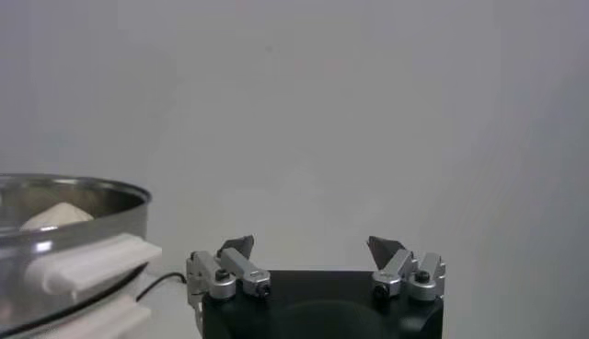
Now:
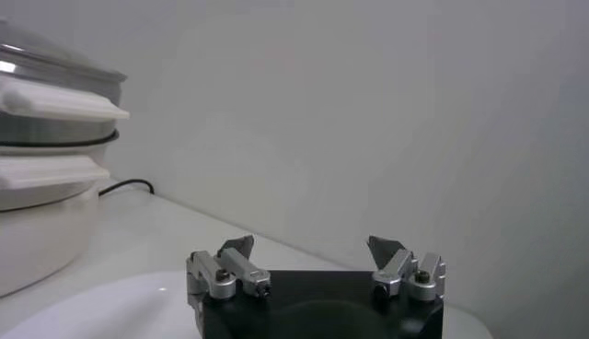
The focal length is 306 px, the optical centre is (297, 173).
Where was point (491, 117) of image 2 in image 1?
[519, 158]
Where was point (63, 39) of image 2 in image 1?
[82, 146]
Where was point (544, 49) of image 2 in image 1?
[558, 84]
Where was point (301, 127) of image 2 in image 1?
[324, 196]
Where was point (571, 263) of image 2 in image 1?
out of view
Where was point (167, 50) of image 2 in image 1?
[180, 141]
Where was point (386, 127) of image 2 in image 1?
[411, 184]
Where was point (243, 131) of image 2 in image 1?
[266, 208]
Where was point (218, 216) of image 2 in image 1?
hidden
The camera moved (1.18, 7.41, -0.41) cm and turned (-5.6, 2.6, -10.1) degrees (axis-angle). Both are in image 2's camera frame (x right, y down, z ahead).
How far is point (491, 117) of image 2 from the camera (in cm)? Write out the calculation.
In image 1: (519, 158)
Lens distortion: small
Corrected for the turn = (519, 158) rotated by (5.6, -2.6, 10.1) degrees = (501, 166)
Disparity in y = 166 - 117 = 49 px
Pixels from centre = 166 - 173 = -7 px
Depth = (focal length × move down - pixels from centre × move ahead) / disparity = (306 × 7.41 - (-7) × (-0.41)) / 49 = (2267.46 - 2.87) / 49 = 2264.59 / 49 = 46.2 cm
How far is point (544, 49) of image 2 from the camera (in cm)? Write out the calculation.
In image 1: (558, 84)
Lens distortion: small
Corrected for the turn = (558, 84) rotated by (5.6, -2.6, 10.1) degrees = (555, 101)
Disparity in y = 101 - 49 = 52 px
Pixels from centre = 101 - 173 = -72 px
Depth = (focal length × move down - pixels from centre × move ahead) / disparity = (306 × 7.41 - (-72) × (-0.41)) / 52 = (2267.46 - 29.52) / 52 = 2237.94 / 52 = 43.0 cm
